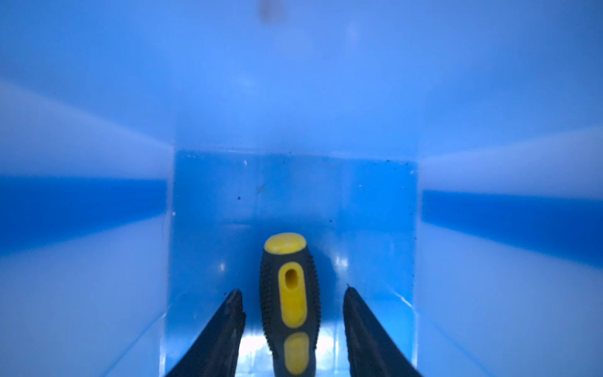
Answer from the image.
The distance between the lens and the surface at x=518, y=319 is 7 cm.
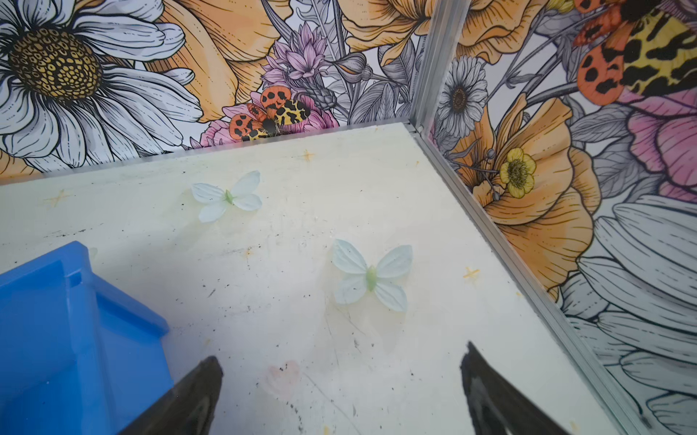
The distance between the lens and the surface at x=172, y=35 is 34 cm.
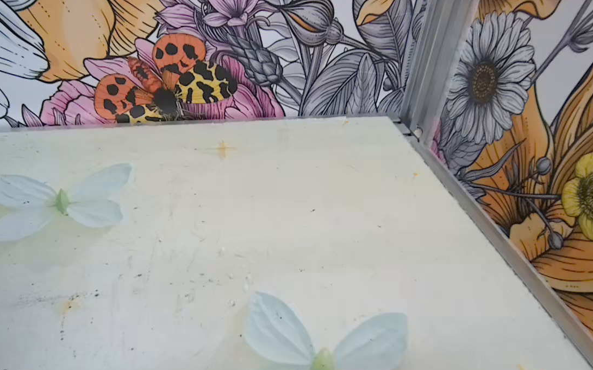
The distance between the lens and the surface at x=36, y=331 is 21 cm.
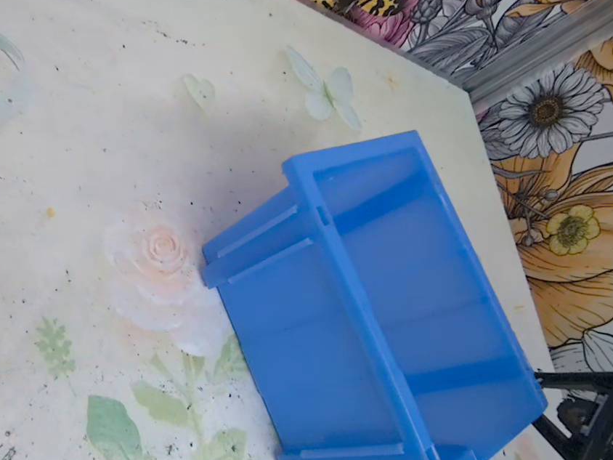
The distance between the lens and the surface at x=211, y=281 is 35 cm.
